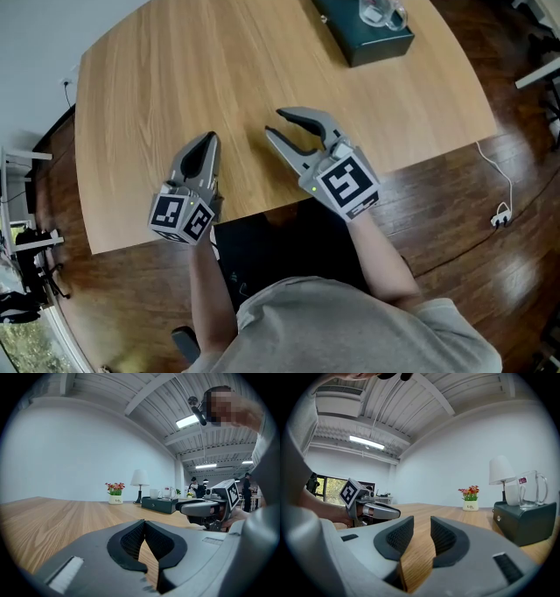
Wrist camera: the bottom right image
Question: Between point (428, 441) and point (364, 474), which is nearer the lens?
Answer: point (428, 441)

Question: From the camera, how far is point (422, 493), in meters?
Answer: approx. 1.53 m

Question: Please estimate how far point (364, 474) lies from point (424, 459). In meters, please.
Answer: approx. 2.49 m

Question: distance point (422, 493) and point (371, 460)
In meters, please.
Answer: approx. 2.67 m

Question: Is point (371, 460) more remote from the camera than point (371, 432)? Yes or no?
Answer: yes

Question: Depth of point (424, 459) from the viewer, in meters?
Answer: approx. 1.60 m

